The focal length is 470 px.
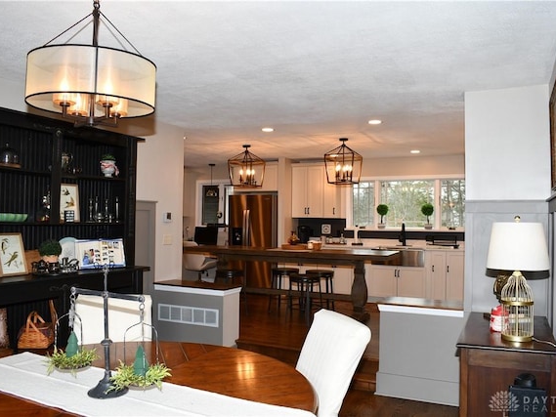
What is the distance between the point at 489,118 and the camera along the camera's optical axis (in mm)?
3702

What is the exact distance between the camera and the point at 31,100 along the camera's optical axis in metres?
2.06

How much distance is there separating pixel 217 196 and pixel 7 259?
5.75 metres

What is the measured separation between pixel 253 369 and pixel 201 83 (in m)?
2.38

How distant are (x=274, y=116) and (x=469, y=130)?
193 cm

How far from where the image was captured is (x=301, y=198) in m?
8.27

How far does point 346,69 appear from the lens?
130 inches

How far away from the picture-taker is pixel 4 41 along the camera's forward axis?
2874 millimetres

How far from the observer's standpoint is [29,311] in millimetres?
3863

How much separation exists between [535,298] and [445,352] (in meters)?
0.84

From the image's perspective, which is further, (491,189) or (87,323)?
(491,189)

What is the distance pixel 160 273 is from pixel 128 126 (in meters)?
1.65

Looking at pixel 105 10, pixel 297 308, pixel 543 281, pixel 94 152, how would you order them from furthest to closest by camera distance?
1. pixel 297 308
2. pixel 94 152
3. pixel 543 281
4. pixel 105 10

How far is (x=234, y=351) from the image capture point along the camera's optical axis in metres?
2.41

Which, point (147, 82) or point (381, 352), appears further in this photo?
point (381, 352)

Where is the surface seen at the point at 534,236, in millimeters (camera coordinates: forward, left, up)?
(2769, -1537, -169)

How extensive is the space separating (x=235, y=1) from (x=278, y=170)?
19.2ft

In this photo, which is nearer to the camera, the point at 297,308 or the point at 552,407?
the point at 552,407

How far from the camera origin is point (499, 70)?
325 cm

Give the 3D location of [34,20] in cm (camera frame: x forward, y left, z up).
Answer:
(258, 133, 103)

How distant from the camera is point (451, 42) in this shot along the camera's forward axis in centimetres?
276

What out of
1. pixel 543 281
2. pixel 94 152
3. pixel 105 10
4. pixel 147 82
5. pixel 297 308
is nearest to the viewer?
pixel 147 82

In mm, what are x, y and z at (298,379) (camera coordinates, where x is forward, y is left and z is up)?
(2001, -88, -733)
